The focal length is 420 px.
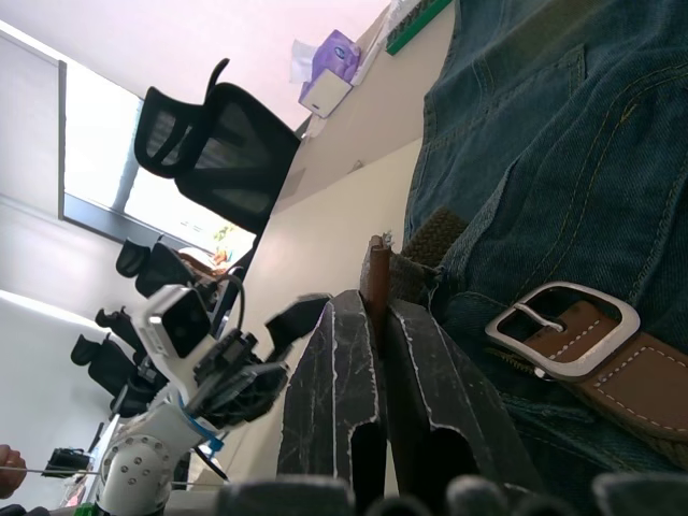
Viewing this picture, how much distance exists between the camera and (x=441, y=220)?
27.9 centimetres

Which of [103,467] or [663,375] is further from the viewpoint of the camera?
[103,467]

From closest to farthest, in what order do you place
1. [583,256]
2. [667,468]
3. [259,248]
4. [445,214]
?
[667,468] < [583,256] < [445,214] < [259,248]

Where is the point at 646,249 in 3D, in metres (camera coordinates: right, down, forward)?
(0.118, -0.003, 0.163)

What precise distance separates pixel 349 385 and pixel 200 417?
0.269 meters

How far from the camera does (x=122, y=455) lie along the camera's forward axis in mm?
334

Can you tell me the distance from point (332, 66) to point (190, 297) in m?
0.564

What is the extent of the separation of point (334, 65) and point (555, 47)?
0.516 meters

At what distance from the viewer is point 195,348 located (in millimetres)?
311

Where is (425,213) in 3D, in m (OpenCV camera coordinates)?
(0.064, -0.034, 0.334)

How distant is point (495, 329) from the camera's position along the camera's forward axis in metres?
0.191

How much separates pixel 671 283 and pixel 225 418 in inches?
10.19

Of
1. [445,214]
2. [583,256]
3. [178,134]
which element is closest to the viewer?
[583,256]

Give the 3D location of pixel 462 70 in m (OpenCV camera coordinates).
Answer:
(0.110, -0.173, 0.390)

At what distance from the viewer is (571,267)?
188 millimetres

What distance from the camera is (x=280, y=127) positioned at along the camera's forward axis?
1011 millimetres

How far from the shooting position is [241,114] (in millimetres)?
1048

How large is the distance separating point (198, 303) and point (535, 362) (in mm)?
237

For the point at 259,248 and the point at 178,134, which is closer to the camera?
the point at 259,248

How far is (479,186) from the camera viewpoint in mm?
291

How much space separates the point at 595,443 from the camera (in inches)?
5.87

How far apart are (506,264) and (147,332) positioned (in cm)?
23.9

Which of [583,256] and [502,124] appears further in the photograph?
[502,124]
